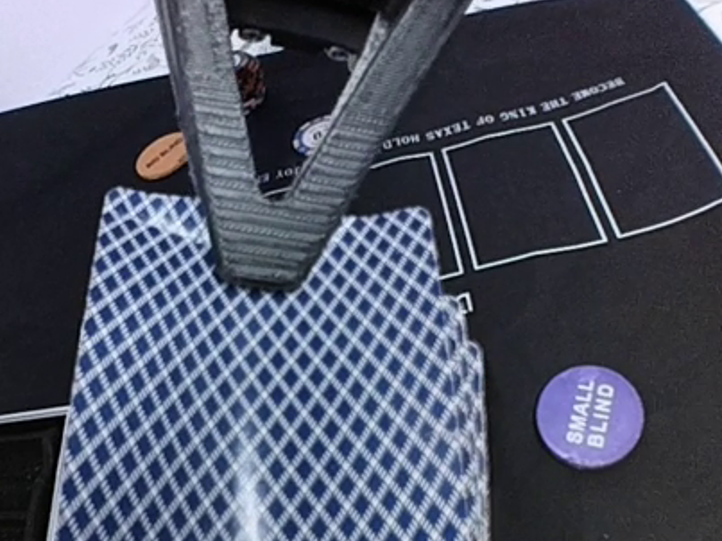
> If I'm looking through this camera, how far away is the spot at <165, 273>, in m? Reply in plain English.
Depth: 0.097 metres.
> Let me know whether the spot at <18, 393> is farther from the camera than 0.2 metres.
Yes
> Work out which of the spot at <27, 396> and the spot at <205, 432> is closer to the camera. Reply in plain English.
The spot at <205, 432>, I think.
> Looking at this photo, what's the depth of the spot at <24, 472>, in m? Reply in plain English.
About 0.286 metres from the camera.
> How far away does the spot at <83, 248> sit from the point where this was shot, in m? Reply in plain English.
0.401 metres or so.
